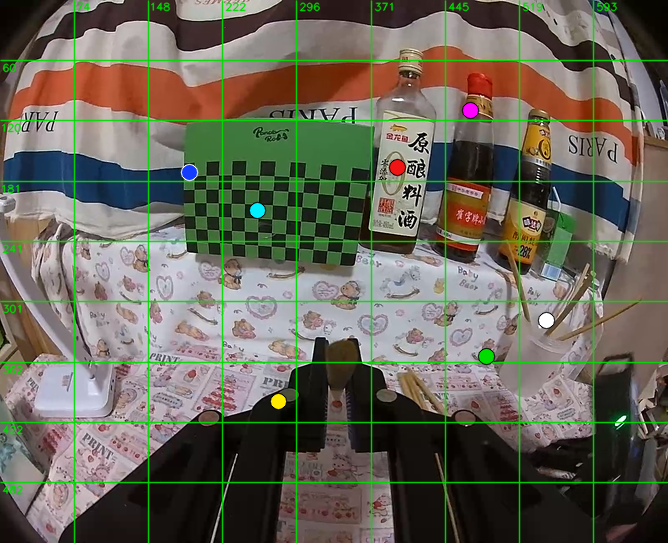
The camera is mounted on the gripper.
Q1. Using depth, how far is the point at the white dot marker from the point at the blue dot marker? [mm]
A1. 509 millimeters

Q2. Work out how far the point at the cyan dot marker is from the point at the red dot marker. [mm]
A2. 155 millimeters

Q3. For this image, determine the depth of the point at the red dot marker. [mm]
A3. 255 millimeters

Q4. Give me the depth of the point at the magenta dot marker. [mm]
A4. 235 millimeters

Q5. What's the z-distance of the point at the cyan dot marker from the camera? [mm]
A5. 221 millimeters

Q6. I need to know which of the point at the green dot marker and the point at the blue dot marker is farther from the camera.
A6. the point at the green dot marker

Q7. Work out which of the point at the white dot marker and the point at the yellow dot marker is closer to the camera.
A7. the point at the yellow dot marker

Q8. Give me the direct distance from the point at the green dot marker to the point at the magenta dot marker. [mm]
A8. 357 millimeters

